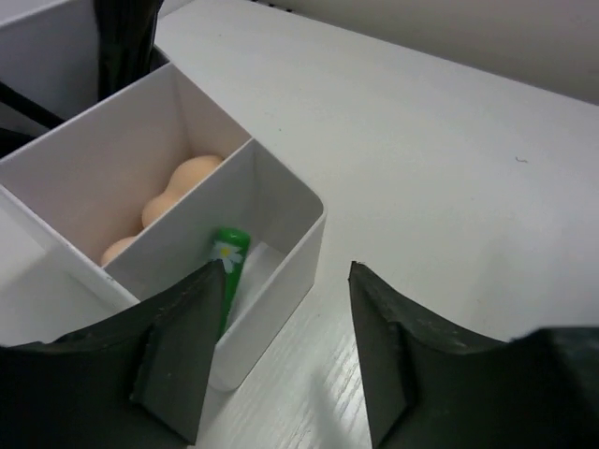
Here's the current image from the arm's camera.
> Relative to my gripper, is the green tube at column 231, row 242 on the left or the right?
Left.
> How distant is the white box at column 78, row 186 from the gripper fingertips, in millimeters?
105 mm.
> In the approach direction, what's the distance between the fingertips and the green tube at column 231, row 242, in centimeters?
3.4 cm.
